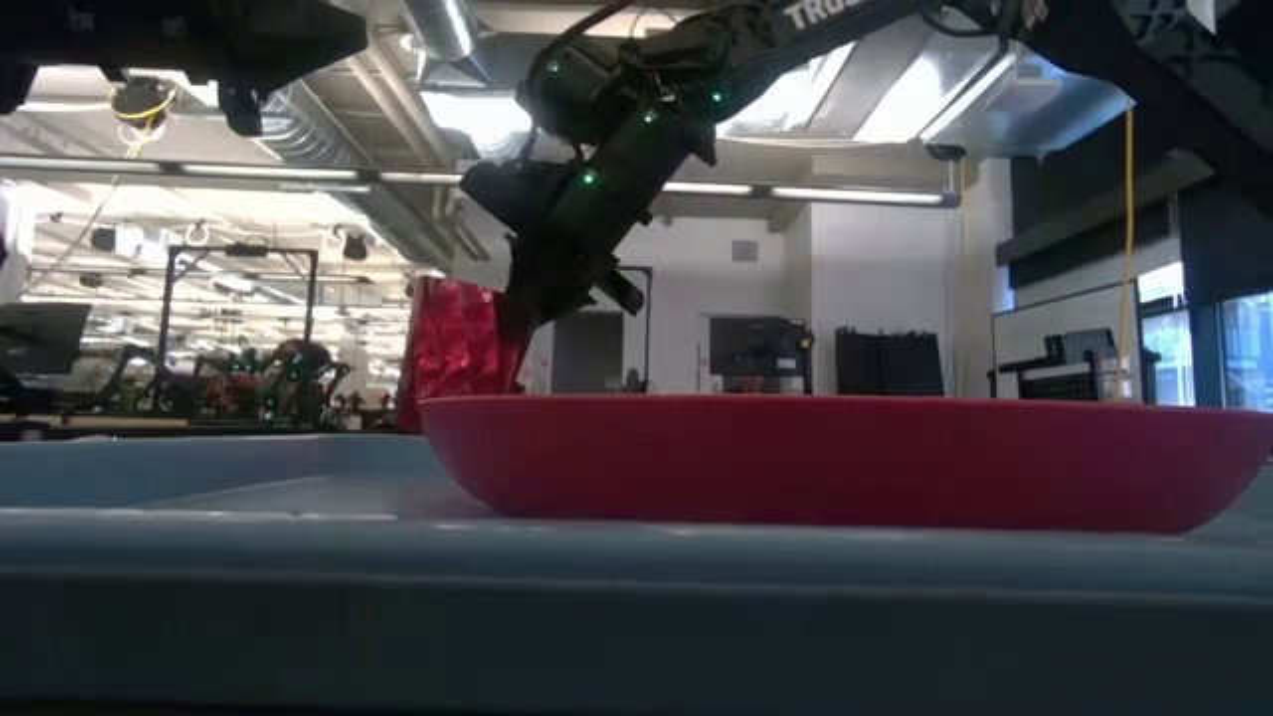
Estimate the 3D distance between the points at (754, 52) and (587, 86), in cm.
12.1
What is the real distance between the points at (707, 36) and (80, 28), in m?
0.362
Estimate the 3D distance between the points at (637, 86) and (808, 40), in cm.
12.6
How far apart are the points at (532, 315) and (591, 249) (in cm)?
6.7
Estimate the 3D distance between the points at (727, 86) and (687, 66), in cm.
3.3
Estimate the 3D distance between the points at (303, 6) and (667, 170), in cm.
25.2
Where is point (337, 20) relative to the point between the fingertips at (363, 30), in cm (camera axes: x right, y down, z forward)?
-0.9, 0.3, -1.8
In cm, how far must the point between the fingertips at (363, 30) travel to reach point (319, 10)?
2.9
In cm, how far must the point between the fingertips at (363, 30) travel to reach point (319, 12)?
2.9
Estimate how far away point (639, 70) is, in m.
0.458
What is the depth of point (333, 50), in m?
0.421
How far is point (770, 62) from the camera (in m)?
0.461
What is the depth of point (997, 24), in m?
0.475
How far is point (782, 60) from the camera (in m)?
0.468
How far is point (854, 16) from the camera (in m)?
0.449
